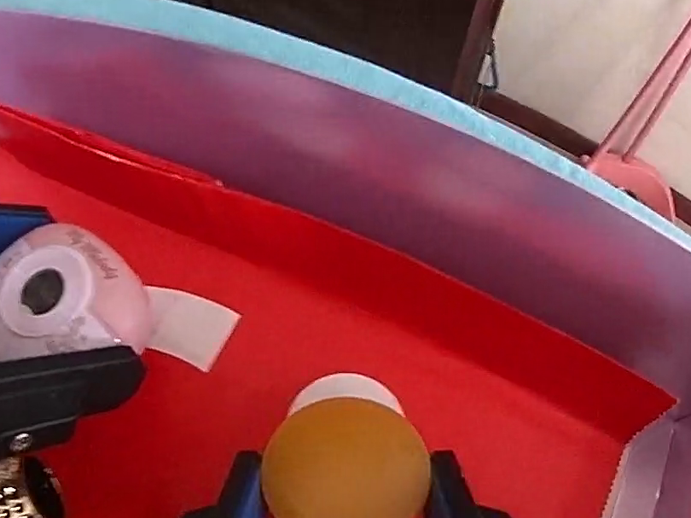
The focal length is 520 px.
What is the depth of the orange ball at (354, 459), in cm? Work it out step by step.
Physical size ≈ 3.7 cm
Endpoints: (271, 512), (411, 424)
Size in the image = sqrt((411 - 271)^2 + (512 - 424)^2) = 165 px
Depth = focal length * physical size / size in the image = 520 * 3.7 / 165 = 11.7 cm
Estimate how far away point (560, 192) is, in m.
0.096
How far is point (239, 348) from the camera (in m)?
0.146
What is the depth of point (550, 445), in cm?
13.4
